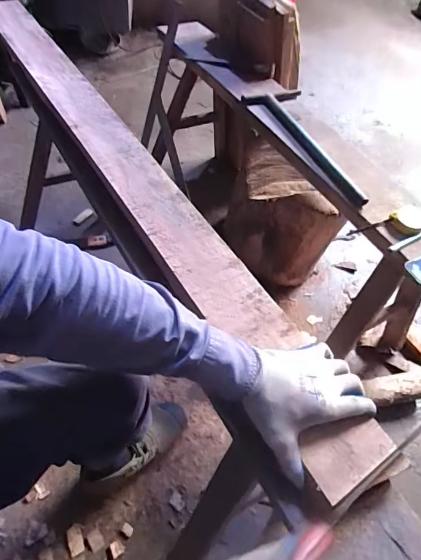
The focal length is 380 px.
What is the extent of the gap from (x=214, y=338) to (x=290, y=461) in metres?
0.154

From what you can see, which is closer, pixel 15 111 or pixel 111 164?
pixel 111 164

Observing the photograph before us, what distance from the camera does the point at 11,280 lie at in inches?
11.82

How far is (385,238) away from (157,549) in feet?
2.451

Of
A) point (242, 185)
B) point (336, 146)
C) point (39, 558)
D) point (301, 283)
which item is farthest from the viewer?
point (301, 283)

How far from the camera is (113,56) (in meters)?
1.946

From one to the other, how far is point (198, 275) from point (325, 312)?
0.765 meters

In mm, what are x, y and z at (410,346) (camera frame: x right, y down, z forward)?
(560, 182, 1126)

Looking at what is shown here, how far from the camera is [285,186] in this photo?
41.97 inches

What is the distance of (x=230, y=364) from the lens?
0.399 metres

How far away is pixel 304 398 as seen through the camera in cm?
42.5

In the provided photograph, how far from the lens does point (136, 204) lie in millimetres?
614

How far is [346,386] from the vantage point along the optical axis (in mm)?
463

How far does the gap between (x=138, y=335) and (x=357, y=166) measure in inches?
27.36

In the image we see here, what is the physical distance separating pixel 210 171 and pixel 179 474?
1.094 m

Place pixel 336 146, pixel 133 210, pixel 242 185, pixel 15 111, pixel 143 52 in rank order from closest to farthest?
pixel 133 210 < pixel 336 146 < pixel 242 185 < pixel 15 111 < pixel 143 52

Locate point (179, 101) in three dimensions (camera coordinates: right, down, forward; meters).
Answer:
(-0.095, -0.545, 1.124)

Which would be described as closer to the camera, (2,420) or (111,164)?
(2,420)

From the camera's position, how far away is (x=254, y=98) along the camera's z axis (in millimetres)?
947

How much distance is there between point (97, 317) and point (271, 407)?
0.679 ft

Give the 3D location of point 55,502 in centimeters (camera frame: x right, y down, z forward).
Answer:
(-32.1, 45.4, 79.1)

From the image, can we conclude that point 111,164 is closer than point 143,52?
Yes

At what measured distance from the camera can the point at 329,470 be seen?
1.394 feet
